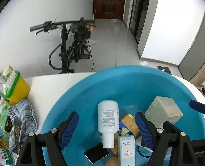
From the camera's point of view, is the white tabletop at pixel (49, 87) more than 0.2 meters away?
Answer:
Yep
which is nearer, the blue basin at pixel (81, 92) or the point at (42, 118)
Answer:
The blue basin at pixel (81, 92)
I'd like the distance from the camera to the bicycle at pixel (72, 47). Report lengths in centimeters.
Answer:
About 86.6 centimeters
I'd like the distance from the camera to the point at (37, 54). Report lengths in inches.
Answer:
About 25.7 inches
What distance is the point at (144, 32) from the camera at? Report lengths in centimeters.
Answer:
About 115.3 centimeters
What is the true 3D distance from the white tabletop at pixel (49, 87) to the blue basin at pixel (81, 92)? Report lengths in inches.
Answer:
About 7.6 inches
